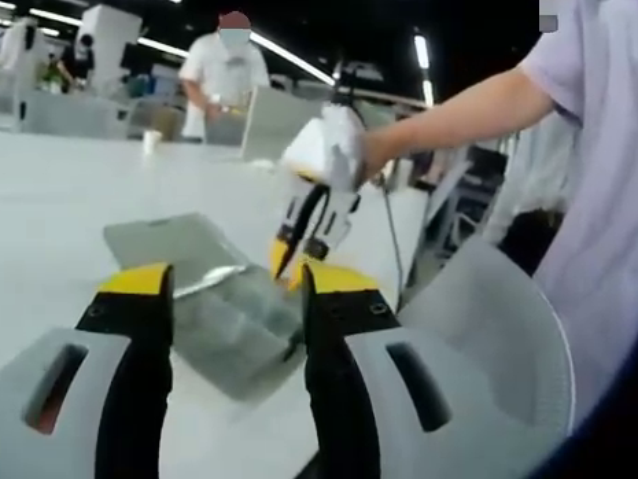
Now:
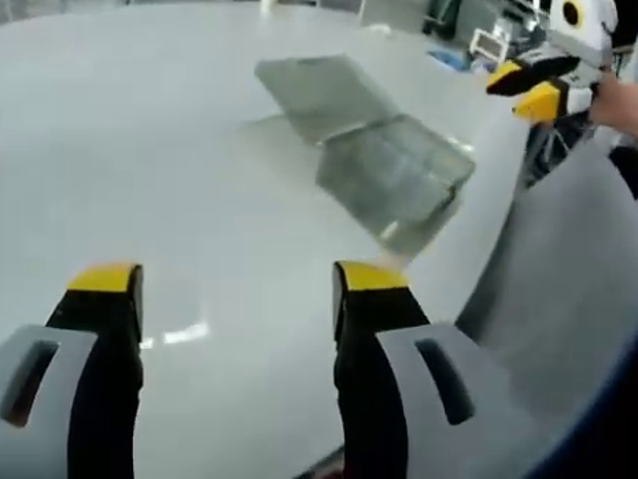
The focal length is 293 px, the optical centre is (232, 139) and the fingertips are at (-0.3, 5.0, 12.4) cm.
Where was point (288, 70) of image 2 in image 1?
[136, 233]
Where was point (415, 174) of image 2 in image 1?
[253, 330]
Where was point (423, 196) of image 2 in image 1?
[263, 350]
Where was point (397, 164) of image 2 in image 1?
[235, 321]
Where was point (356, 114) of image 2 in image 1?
[200, 273]
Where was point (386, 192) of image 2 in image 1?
[227, 348]
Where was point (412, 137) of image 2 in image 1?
[256, 292]
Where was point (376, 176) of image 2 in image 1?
[216, 334]
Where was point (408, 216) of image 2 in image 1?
[250, 369]
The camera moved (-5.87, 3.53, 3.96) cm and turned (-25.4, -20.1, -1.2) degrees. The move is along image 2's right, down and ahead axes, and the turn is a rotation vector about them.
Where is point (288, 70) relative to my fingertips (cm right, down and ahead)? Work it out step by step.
Match in image 1: (136, 233)
Lens distortion: too large to triangulate
Depth: about 32.5 cm
Right of the camera: about 6.5 cm
Down from the camera: about -7.8 cm
From the fingertips = (right, down, depth) - fingertips = (6.5, -7.8, 32.5) - (-0.3, 5.0, 12.4) = (6.8, -12.8, 20.1) cm
Between the fingers? no
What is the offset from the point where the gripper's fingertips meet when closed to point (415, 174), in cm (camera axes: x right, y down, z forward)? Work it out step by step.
Match in image 1: (253, 330)
Lens distortion: too large to triangulate
Depth: about 22.2 cm
Right of the camera: about 16.2 cm
Down from the camera: about 3.2 cm
From the fingertips = (right, down, depth) - fingertips = (16.2, 3.2, 22.2) - (-0.3, 5.0, 12.4) = (16.5, -1.8, 9.8) cm
Between the fingers? no
